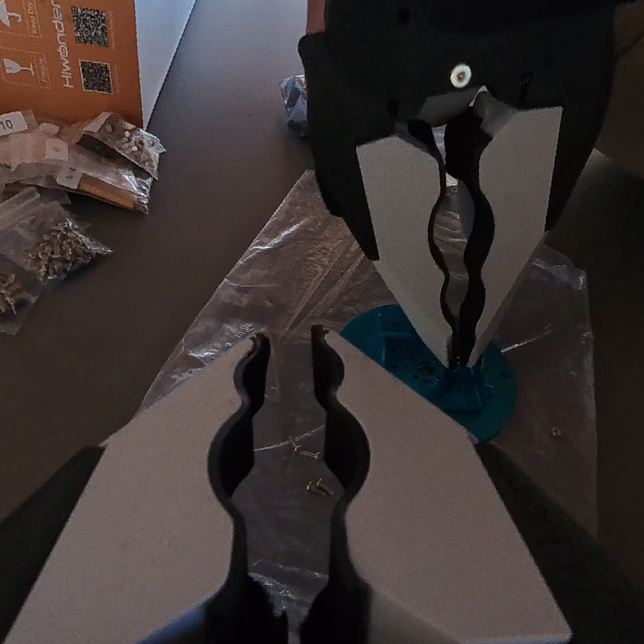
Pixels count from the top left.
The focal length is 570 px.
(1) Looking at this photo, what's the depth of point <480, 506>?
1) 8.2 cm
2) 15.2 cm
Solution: 1
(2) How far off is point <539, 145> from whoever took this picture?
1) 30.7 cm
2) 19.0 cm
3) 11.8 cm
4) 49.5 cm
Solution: 2
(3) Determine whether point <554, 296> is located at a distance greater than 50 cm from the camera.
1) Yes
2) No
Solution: 2
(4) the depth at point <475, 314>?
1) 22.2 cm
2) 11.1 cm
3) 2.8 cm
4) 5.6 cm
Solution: 1
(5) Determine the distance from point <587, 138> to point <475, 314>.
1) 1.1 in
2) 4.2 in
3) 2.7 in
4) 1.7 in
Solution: 3
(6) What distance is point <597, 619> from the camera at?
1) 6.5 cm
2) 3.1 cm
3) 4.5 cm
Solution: 1
